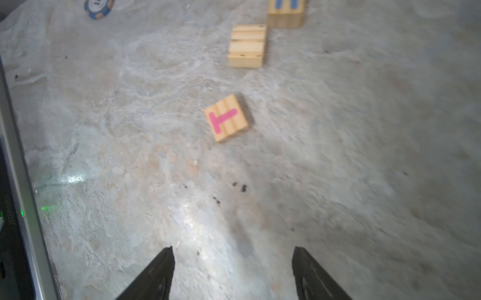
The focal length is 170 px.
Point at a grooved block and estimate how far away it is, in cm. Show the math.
Location: (226, 119)
Edge pixels: (217, 102), (233, 135)
Span in pixels = sqrt((233 - 217)^2 + (135 - 102)^2) = 37 px
Actual span ≈ 3.1 cm
Distance from the camera = focal length * actual span / span in pixels = 170 * 3.1 / 37 = 14.2 cm
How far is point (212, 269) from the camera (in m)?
0.15
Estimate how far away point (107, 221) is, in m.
0.17
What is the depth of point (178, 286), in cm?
15.0
